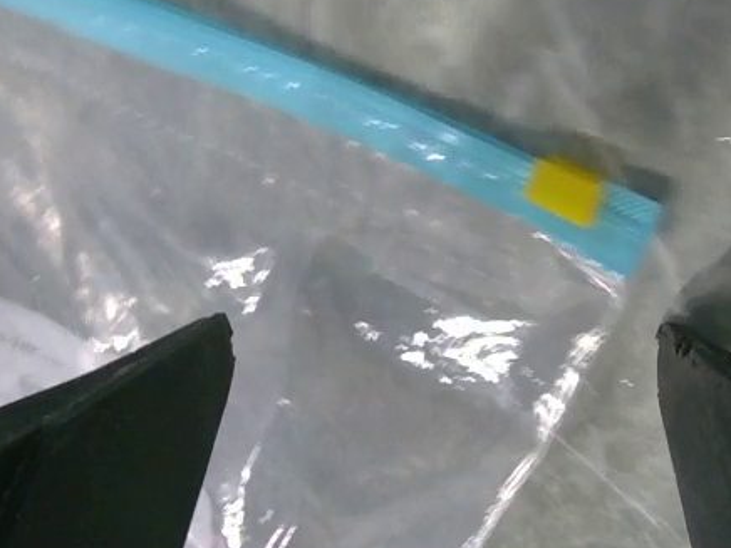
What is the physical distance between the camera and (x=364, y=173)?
177 mm

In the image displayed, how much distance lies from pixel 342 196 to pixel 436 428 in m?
0.082

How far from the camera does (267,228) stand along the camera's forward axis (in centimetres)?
22.2

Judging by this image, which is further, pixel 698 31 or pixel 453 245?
pixel 453 245

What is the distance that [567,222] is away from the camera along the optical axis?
5.53 inches

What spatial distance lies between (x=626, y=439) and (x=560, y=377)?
0.022 m

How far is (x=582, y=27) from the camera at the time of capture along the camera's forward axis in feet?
0.385

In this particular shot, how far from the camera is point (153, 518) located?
11.9cm

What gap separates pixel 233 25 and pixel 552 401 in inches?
4.76

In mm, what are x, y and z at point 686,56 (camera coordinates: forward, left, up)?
(108, -51, 35)

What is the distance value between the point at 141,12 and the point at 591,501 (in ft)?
0.582

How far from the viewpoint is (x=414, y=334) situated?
204 mm

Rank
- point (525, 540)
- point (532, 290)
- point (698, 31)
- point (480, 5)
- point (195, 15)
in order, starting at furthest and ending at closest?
point (525, 540) → point (195, 15) → point (532, 290) → point (480, 5) → point (698, 31)

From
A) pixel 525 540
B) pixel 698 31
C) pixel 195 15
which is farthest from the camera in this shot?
pixel 525 540

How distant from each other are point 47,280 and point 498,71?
31.0 centimetres

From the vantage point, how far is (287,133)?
189mm

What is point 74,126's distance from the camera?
267 mm

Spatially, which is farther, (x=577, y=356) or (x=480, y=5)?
(x=577, y=356)

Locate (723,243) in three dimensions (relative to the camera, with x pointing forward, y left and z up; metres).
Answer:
(0.123, -0.064, 0.005)

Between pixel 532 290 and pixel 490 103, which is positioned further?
pixel 532 290

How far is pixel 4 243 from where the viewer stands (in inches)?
15.57

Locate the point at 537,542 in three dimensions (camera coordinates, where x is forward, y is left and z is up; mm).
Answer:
(226, -54, -84)

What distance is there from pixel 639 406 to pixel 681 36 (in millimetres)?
88
